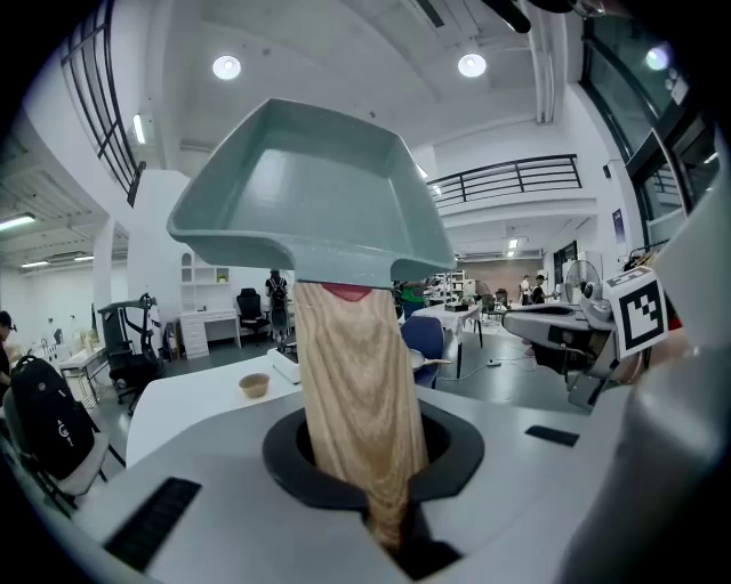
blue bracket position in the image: Not visible
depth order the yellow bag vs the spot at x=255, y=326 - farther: Not visible
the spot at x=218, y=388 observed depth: 51 centimetres
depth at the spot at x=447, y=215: 327 centimetres
